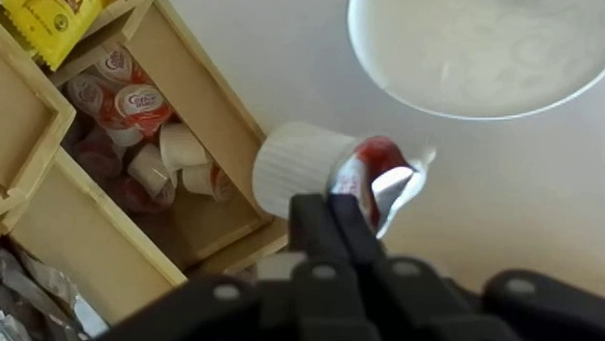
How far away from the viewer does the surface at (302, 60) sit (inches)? 16.8 in
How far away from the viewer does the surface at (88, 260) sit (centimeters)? 32.7 cm
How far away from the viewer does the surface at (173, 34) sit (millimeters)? 418 mm
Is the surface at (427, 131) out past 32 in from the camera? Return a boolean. false
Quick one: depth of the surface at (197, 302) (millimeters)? 115 mm
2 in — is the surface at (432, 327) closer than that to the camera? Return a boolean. false
